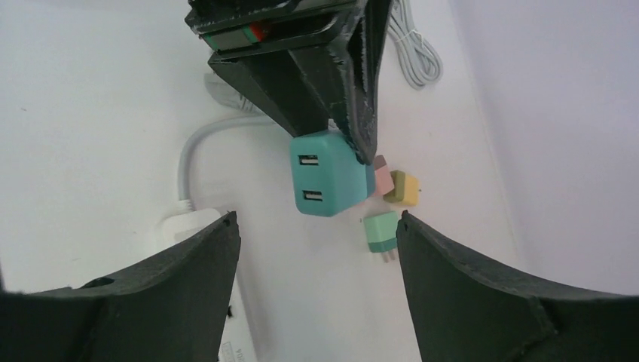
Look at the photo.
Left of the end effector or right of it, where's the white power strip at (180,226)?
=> To center on the white power strip at (180,226), the arm must translate left.
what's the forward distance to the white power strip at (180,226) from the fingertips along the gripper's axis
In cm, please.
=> The approach depth from the fingertips to the white power strip at (180,226) is about 5.6 cm.
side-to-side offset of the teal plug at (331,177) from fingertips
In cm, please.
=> For the fingers to line up with the teal plug at (331,177), the hand should shift 0.6 cm right.
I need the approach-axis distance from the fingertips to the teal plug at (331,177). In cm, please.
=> Depth-wise, along the approach, the teal plug at (331,177) lies in front of the fingers by 1.6 cm.
